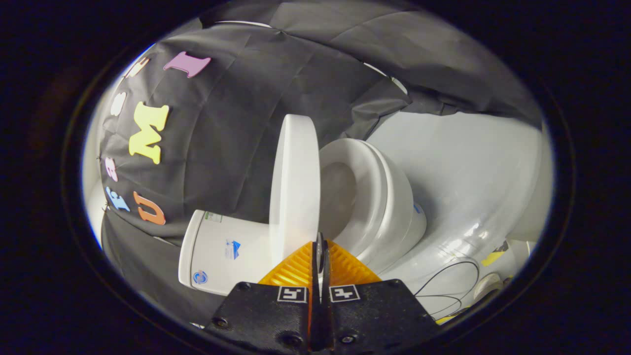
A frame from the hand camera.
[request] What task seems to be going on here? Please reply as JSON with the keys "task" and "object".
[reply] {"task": "raising or lowering the lid or seat", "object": "toilet"}
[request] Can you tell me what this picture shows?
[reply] A fisheye view from a gripper with orange fingers facing a white toilet, with black cloth hung behind it and colourful letters on the cloth.
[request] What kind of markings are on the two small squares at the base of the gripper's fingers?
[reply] Black-and-white blocky marker patterns
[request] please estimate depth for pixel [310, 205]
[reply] about 13.1 cm
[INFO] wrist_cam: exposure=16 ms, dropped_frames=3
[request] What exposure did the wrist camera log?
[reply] 16 ms
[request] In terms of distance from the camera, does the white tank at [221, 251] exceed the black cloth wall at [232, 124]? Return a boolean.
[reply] false
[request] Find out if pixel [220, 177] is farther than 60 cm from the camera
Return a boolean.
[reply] true
